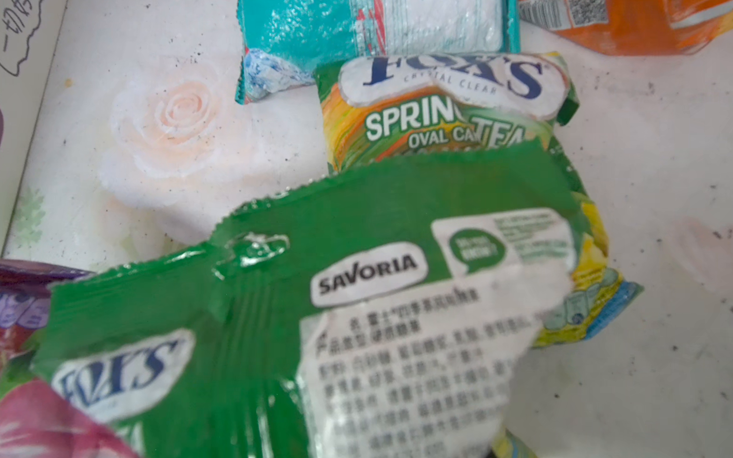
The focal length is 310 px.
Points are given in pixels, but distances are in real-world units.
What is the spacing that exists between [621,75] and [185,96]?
0.241 metres

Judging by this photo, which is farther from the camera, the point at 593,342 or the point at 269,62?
the point at 269,62

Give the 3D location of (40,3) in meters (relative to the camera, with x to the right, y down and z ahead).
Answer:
(-0.208, -0.135, 0.205)

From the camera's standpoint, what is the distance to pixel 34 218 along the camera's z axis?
0.190 metres

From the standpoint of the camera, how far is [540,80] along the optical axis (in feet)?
0.345

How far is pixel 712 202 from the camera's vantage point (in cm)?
14.5

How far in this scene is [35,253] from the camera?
185mm

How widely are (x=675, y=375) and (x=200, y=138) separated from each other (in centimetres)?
26.0

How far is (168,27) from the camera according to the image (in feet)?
0.670

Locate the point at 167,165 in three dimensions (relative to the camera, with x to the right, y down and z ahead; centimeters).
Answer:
(-11.7, -3.5, 18.5)

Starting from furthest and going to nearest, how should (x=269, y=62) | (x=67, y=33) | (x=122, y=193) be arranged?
(x=67, y=33) > (x=122, y=193) > (x=269, y=62)

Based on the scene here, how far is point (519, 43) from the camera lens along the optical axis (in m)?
0.151

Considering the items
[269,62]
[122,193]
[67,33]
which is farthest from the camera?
[67,33]

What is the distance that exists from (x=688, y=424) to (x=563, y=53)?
0.170m

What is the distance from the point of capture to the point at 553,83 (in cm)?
10.6

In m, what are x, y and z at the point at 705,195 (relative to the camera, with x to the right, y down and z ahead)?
(0.158, -0.015, 0.146)

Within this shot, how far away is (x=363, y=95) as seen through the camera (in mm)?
99

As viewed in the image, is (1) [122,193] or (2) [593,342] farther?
(1) [122,193]

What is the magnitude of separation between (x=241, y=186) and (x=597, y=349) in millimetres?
192

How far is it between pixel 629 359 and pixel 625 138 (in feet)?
0.321

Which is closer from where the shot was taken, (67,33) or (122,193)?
(122,193)

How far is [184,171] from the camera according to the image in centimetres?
18.3

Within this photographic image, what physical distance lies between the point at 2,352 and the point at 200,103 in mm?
140
